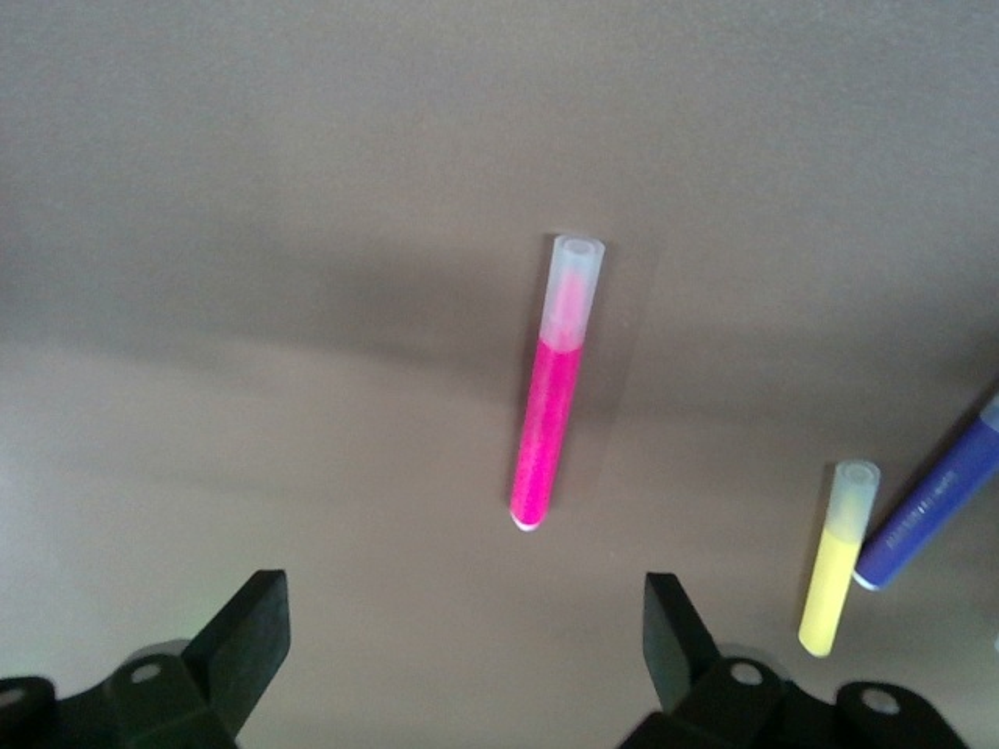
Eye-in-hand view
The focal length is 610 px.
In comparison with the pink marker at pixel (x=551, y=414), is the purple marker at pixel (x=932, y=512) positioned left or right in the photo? right
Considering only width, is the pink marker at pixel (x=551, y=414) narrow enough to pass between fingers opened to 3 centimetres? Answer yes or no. yes
